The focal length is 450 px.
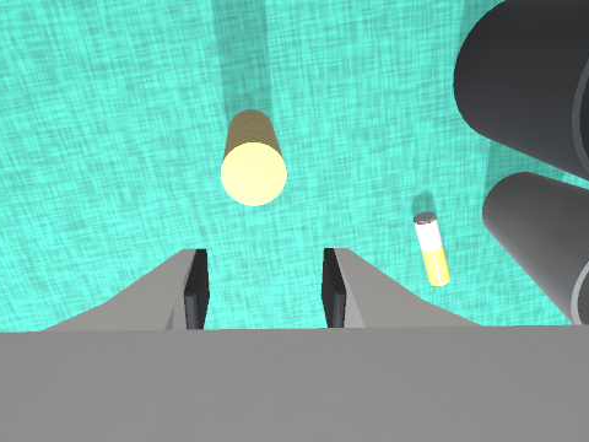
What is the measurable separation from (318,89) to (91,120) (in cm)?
13.0

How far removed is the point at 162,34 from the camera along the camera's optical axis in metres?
0.24

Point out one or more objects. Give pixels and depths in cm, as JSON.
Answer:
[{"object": "battery", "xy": [432, 248], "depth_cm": 28.8}, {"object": "cup", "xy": [576, 237], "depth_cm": 20.9}, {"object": "mug", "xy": [546, 75], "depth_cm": 18.1}, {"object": "cylinder", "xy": [253, 160], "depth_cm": 18.0}]

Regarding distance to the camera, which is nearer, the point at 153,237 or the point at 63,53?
the point at 63,53

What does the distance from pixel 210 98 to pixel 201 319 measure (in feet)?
0.62

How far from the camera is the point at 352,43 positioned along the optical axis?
24.8 cm

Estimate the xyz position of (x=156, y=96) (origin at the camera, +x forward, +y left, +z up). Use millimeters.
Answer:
(248, 77, 70)

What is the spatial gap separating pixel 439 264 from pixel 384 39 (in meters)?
0.14

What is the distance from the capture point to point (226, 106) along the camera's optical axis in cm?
25.4

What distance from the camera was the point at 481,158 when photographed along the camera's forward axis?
28.3 cm

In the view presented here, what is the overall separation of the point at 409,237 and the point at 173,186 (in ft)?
0.51

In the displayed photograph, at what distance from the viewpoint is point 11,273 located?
0.28 metres

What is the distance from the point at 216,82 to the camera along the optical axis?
0.815 ft

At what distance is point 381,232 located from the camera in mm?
295

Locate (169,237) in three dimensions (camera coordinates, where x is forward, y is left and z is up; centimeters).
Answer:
(28.1, 7.9, -1.1)

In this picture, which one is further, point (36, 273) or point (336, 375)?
point (36, 273)

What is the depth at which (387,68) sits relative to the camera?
0.26 m

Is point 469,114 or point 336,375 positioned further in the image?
point 469,114
